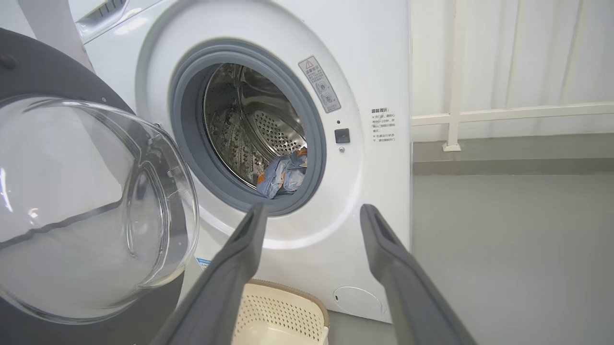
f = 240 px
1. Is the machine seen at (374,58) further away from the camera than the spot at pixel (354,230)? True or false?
false
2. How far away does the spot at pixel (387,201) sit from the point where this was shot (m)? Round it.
approximately 0.37 m
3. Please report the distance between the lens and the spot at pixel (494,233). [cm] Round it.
approximately 73 cm
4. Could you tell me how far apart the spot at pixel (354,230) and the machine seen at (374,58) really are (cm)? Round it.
approximately 27 cm
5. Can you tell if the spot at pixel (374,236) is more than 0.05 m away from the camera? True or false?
true
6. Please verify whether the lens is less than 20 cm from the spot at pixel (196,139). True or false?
false
